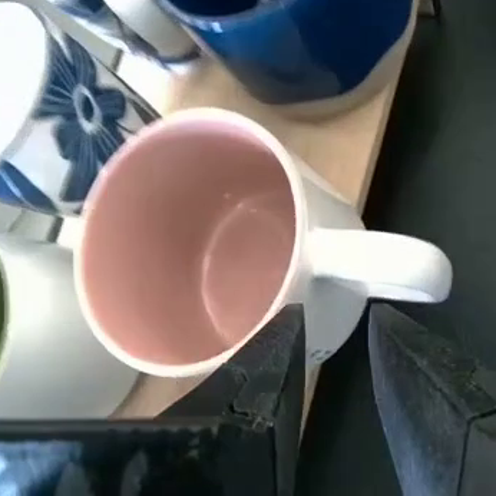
Using the gripper's own axes, the move from the fingertips to the patterned mug at [27, 113] is 11.3 centimetres left, 4.1 centimetres up and 8.6 centimetres forward.
With respect to the fingers, the pink-inside mug at [225, 238] is located on the left.
The distance from the camera to the pink-inside mug at [225, 238] comes out to 22.0 centimetres.
